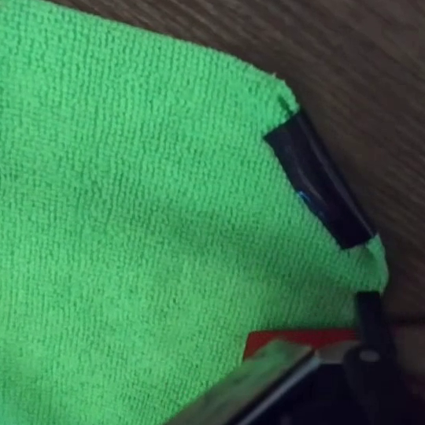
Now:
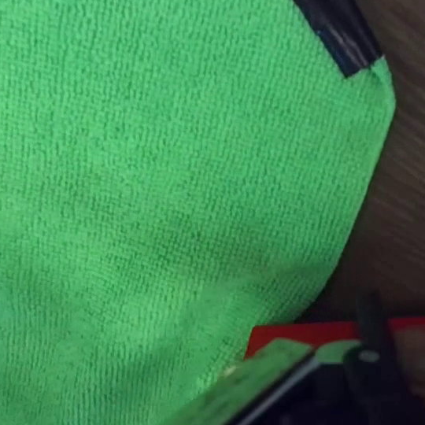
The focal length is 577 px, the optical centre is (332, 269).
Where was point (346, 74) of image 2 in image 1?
[343, 247]
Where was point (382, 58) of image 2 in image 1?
[377, 236]
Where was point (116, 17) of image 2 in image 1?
[129, 198]
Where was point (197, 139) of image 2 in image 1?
[205, 298]
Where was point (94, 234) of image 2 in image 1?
[109, 377]
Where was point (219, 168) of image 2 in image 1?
[226, 323]
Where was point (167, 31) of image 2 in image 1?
[177, 210]
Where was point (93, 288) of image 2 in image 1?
[108, 421]
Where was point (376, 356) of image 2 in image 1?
on the gripper
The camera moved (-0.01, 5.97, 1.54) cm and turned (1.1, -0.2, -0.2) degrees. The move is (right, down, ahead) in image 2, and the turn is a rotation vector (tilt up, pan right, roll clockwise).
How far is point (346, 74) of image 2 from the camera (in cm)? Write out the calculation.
Same point in image 1: (343, 247)
Lens distortion: small
With the camera's turn undone = (343, 247) rotated by (-1.1, 0.2, 0.2) degrees = (345, 258)
Parallax in y = 258 - 74 = 184 px
Pixels from centre = 258 - 269 = -11 px
Depth = (focal length · move down - pixels from centre · move ahead) / parallax = (577 · 5.97 - (-11) · 1.54) / 184 = (3444.69 - (-16.94)) / 184 = 3461.63 / 184 = 18.8 cm
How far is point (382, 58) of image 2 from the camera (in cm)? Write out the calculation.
Same point in image 1: (377, 236)
Lens distortion: small
With the camera's turn undone = (377, 236) rotated by (-1.1, 0.2, 0.2) degrees = (379, 247)
Parallax in y = 247 - 58 = 189 px
Pixels from centre = 247 - 269 = -22 px
Depth = (focal length · move down - pixels from centre · move ahead) / parallax = (577 · 5.97 - (-22) · 1.54) / 189 = (3444.69 - (-33.88)) / 189 = 3478.57 / 189 = 18.4 cm
